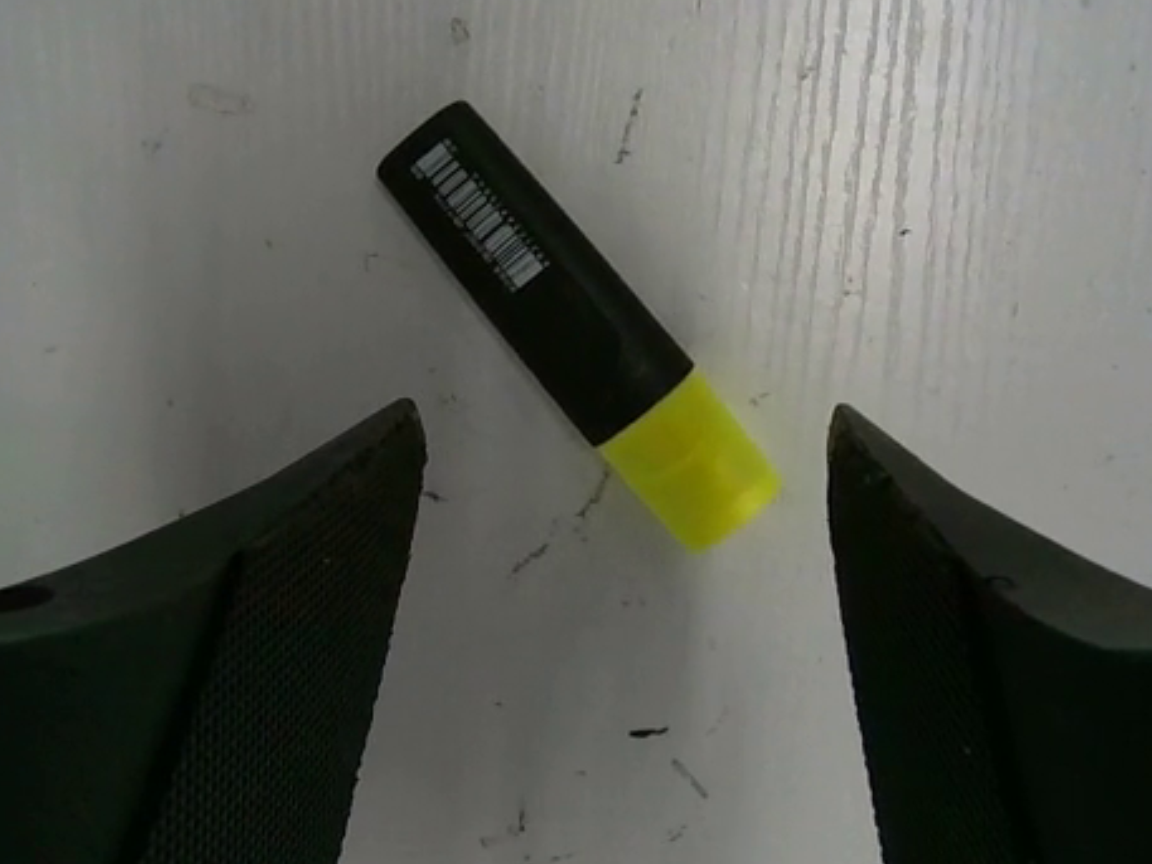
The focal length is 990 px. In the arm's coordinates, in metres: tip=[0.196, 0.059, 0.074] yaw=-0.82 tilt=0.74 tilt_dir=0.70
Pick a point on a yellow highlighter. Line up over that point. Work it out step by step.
Yellow highlighter: pixel (601, 353)
Going straight down, the gripper lands at: (619, 360)
Offset right in the image ≈ -0.003 m
Offset up in the image ≈ 0.001 m
Image right, in the arm's axes = (cos(yaw), sin(yaw)) = (cos(-0.82), sin(-0.82)) = (0.682, -0.731)
Image up, in the arm's axes = (-sin(yaw), cos(yaw)) = (0.731, 0.682)
Move = offset right * image right + offset up * image up = -0.003 * (0.682, -0.731) + 0.001 * (0.731, 0.682) = (-0.001, 0.003) m
New position = tip + move = (0.196, 0.059) + (-0.001, 0.003) = (0.195, 0.062) m
Distance to move = sqrt((-0.001)^2 + 0.003^2) = 0.003 m
Lined up already (within 0.02 m)? 0.003 < 0.02, so yes
